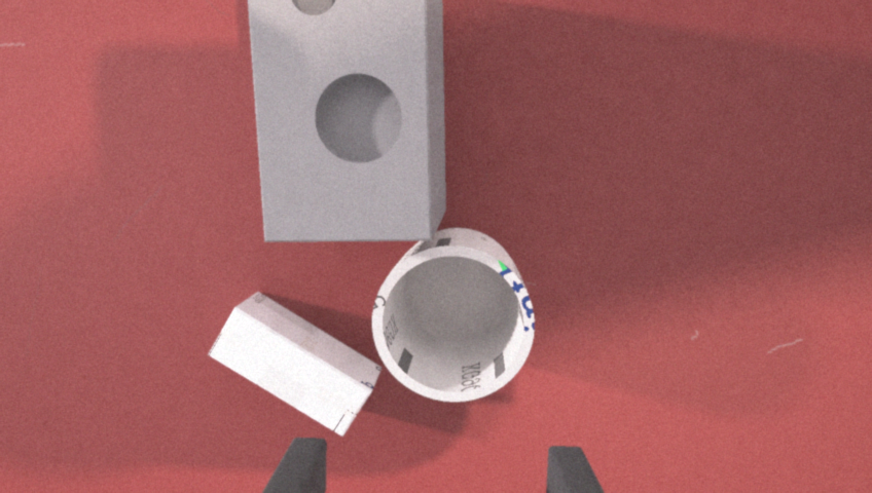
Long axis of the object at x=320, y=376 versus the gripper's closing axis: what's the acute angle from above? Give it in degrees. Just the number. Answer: 30
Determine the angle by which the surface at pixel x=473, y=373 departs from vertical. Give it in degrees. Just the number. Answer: 1
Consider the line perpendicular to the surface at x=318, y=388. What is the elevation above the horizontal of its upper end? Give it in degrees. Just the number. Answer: 90
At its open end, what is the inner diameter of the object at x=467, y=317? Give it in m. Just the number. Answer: 0.039
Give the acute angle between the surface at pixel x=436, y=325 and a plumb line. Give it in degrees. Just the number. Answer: 90
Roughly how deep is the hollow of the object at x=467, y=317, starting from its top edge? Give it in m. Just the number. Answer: 0.040
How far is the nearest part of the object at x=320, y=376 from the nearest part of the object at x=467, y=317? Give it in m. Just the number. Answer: 0.018
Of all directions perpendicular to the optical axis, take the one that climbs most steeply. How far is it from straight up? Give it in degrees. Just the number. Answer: 79
